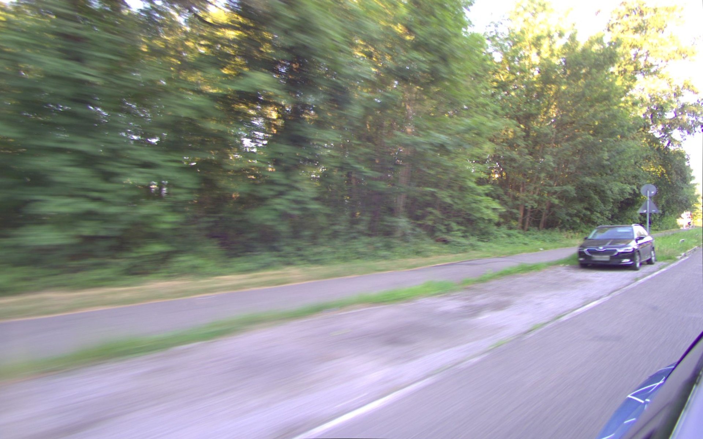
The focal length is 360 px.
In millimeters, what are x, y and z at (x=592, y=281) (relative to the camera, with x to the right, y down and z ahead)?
(6206, 1605, 9158)

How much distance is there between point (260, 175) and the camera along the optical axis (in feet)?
31.0

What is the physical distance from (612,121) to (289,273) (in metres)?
24.6

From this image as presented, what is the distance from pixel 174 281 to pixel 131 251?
1122mm

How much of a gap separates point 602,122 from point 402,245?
19.6m

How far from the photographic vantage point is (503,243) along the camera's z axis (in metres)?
17.9

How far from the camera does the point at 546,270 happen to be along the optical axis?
11136 millimetres

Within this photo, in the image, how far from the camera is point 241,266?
8.74 meters

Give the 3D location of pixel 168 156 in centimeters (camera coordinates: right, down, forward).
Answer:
(-384, -123, 782)

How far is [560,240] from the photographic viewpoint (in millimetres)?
21966

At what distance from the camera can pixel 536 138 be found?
1008 inches

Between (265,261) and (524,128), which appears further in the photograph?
(524,128)

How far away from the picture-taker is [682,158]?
30608 mm

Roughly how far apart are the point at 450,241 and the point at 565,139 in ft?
46.5

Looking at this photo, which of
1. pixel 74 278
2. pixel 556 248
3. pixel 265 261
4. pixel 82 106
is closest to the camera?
pixel 82 106

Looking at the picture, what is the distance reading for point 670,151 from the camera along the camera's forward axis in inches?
1283

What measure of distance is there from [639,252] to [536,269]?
3.55m

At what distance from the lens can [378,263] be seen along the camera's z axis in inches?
447

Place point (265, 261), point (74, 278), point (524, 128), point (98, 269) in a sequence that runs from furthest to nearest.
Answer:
point (524, 128), point (265, 261), point (98, 269), point (74, 278)

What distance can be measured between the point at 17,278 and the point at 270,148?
562 cm

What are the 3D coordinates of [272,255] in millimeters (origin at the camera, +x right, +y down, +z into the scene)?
(-2008, 1062, 9886)

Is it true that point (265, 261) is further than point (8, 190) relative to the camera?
Yes
